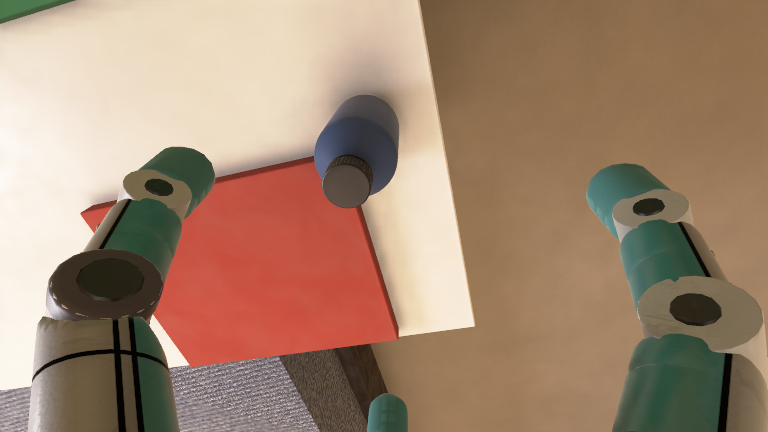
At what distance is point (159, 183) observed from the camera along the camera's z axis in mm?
82

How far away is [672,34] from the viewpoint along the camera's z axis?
88.8 cm

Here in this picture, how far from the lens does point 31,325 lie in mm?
450

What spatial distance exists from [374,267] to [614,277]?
1.20m

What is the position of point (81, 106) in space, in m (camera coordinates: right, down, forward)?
(-0.258, -0.094, 0.313)

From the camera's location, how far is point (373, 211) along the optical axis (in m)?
0.35

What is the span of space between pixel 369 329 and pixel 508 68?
81.5cm

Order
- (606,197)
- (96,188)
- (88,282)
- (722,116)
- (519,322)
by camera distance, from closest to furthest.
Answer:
(88,282) → (606,197) → (96,188) → (722,116) → (519,322)

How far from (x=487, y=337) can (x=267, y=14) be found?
4.549ft

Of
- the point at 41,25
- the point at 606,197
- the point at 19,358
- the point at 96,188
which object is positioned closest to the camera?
the point at 606,197

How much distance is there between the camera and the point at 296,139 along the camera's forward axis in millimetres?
317

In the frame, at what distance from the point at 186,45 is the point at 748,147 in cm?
136.9

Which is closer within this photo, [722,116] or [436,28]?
[436,28]

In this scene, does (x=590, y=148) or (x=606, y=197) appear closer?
(x=606, y=197)

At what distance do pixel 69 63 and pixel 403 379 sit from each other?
5.061 ft

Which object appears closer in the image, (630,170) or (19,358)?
(630,170)

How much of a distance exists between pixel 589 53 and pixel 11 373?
4.162 ft

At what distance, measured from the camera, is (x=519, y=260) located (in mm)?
1232

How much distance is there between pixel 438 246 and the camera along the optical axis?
0.36 m

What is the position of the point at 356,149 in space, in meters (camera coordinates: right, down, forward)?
(-0.016, -0.040, 0.219)

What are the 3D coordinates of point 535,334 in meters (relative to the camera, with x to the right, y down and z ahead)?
(0.576, 0.451, 1.393)

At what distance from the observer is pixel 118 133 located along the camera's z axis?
32.3cm

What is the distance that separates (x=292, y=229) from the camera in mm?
341
